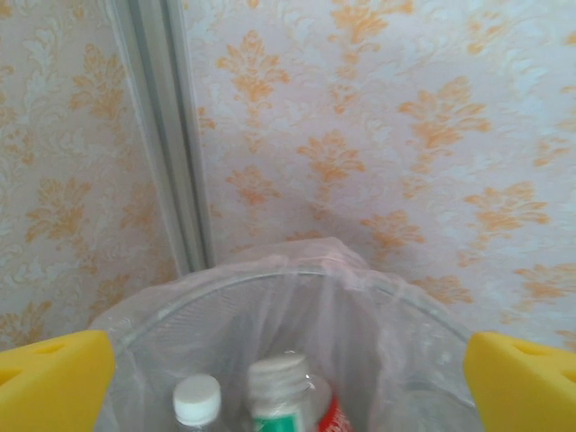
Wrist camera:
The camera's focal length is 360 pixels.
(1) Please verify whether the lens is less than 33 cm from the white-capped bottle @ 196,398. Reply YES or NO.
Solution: YES
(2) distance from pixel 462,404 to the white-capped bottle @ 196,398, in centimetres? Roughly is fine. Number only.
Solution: 17
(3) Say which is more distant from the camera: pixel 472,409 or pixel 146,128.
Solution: pixel 146,128
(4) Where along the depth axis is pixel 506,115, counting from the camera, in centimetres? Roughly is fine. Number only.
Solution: 23
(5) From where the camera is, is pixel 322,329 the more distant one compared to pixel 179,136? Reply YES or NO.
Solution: NO
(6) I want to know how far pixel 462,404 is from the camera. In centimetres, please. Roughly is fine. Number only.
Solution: 20
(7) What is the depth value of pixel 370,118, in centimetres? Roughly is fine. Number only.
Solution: 26
